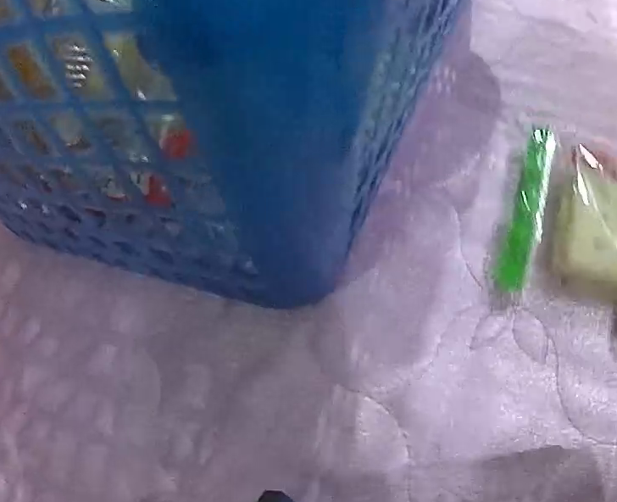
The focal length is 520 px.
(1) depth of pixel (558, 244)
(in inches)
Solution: 5.5 in
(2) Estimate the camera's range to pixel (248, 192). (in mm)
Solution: 94 mm
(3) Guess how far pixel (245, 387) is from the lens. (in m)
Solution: 0.130 m
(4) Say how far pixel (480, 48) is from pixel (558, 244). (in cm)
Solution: 10.4 cm
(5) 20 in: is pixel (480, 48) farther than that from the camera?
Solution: No
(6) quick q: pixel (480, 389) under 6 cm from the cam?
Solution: No
